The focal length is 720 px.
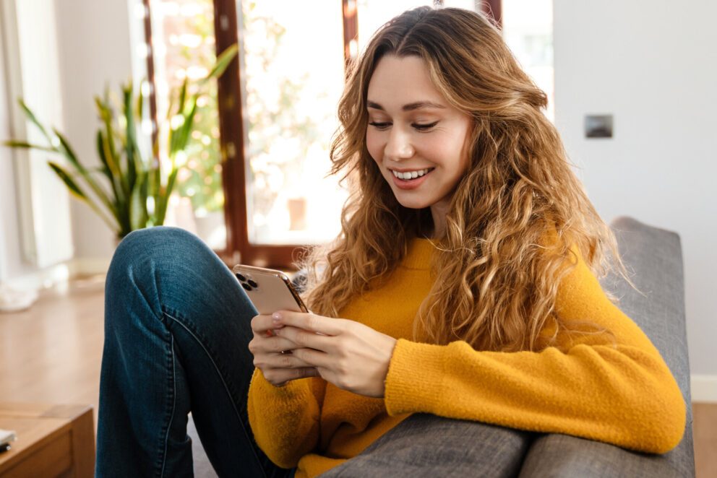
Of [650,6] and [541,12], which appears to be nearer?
[650,6]

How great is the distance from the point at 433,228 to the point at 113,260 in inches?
23.0

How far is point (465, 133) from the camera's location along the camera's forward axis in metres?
1.18

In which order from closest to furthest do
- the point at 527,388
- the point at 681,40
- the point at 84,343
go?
the point at 527,388, the point at 681,40, the point at 84,343

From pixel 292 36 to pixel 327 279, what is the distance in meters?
3.33

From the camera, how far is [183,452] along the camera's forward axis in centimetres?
123

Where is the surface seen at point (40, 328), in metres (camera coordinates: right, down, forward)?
(-1.57, 0.44, 3.54)

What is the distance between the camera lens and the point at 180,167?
431 centimetres

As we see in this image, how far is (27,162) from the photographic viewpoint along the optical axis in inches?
167

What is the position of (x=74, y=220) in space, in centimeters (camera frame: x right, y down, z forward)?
(-187, -12, 474)

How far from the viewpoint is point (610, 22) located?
2477mm

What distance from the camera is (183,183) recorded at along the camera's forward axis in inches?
183

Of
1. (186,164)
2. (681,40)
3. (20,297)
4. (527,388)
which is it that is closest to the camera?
(527,388)

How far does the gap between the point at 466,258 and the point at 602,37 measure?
5.56 ft

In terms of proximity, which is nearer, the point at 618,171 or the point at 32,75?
the point at 618,171

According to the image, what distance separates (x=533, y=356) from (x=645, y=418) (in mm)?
145

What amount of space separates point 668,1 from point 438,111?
1.67m

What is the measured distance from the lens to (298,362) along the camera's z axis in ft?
3.34

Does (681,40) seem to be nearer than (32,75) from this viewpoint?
Yes

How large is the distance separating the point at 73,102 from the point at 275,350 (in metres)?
4.09

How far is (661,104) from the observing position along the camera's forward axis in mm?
2473

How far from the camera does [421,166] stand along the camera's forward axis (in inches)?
46.7

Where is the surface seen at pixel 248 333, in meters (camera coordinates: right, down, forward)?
(-0.20, 0.18, 1.32)
